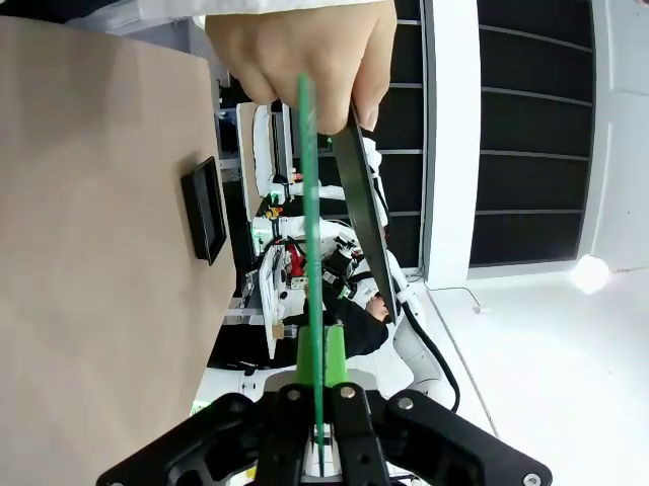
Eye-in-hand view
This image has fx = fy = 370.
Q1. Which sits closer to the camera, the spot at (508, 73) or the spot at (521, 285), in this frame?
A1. the spot at (508, 73)

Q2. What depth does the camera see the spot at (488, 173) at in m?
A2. approx. 4.77 meters

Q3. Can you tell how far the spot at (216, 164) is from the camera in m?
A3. approx. 0.76 meters

